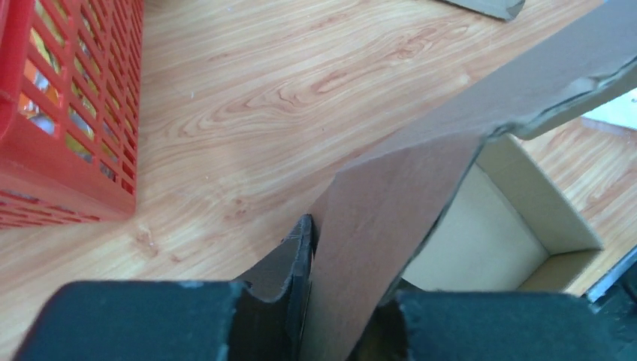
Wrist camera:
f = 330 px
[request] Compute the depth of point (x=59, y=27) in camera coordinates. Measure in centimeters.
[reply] It's 16 cm away.
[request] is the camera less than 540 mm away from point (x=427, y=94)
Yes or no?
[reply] yes
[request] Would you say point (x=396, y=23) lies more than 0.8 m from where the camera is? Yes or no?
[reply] no
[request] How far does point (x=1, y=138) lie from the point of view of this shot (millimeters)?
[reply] Somewhere near 98 mm.
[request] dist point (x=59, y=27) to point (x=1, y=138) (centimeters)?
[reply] Around 9 cm.
